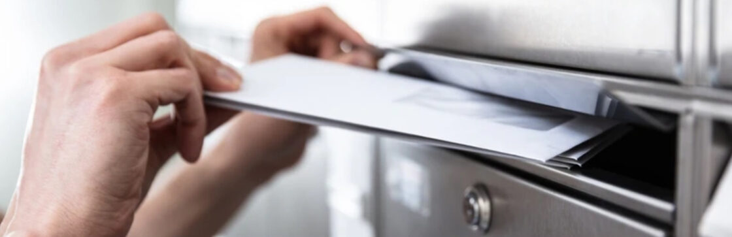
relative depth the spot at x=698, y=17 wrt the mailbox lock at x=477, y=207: -12.5cm
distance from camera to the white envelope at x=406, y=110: 49.2cm
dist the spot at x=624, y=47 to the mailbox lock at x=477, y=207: 12.3cm
